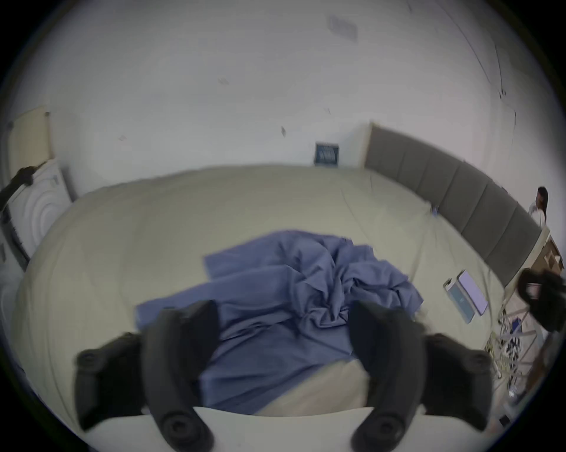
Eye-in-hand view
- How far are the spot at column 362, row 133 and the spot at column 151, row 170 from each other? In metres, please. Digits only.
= 1.402
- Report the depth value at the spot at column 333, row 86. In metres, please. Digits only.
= 0.759
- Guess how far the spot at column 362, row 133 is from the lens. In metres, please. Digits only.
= 0.994
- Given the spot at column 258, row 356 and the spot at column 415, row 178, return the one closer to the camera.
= spot at column 258, row 356
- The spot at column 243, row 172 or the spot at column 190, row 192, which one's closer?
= spot at column 190, row 192
